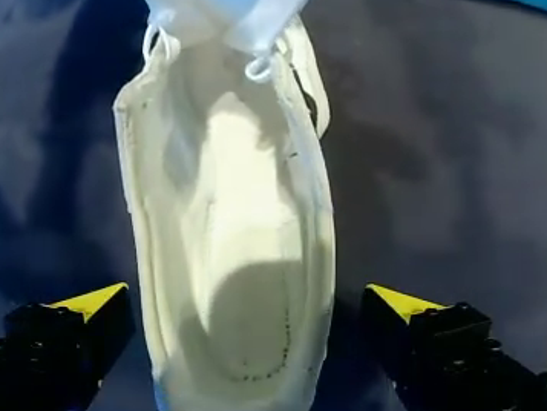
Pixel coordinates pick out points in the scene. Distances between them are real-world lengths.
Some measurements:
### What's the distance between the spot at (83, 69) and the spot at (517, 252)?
It's about 39.1 centimeters.

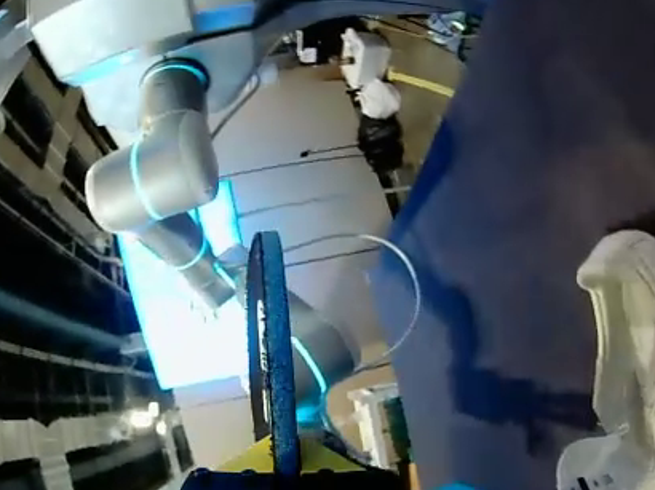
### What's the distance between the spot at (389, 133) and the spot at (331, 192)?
It's about 62.3 centimeters.

